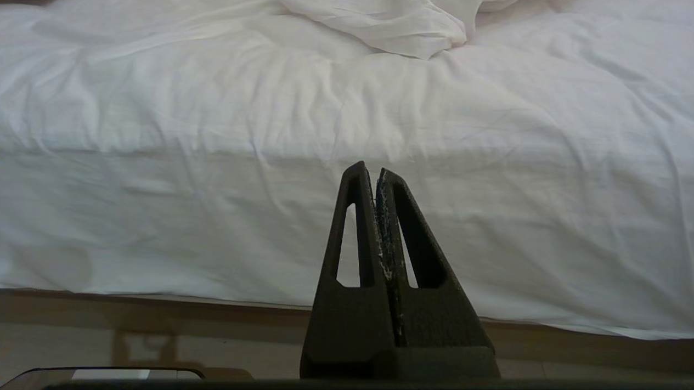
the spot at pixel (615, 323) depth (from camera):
38.7 cm
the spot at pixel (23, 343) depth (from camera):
73.6 cm
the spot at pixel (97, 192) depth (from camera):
37.9 cm
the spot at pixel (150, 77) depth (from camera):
35.9 cm
